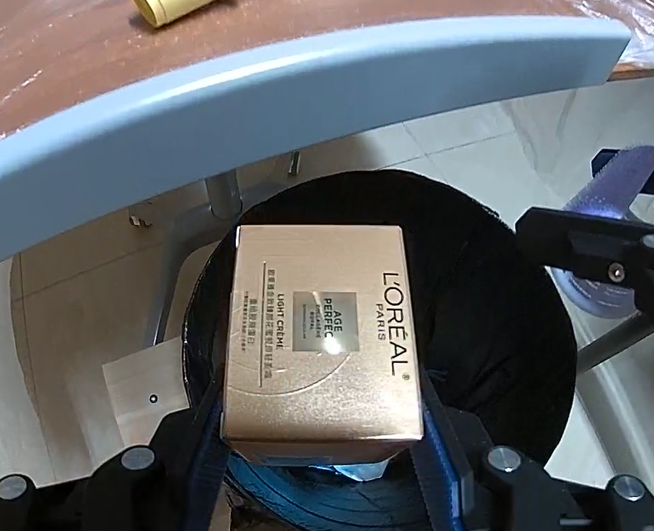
| line length the surface at column 628, row 453 to the surface at column 265, row 477 | 101.2 cm |
| front-most of the surface at column 356, row 424, the surface at column 488, row 59 | the surface at column 356, row 424 |
| depth order the surface at column 628, row 453 vs the surface at column 83, row 25 - farther | the surface at column 628, row 453 |
| foreground pick, the surface at column 13, row 271 vs the surface at column 265, row 477 | the surface at column 265, row 477 |
| range the surface at column 13, row 271 to the surface at column 488, row 59 | 116.2 cm |
| viewer distance to the surface at column 57, row 460 | 72.5 cm |
| line length the surface at column 356, row 424 to the surface at column 57, row 460 | 93.6 cm |
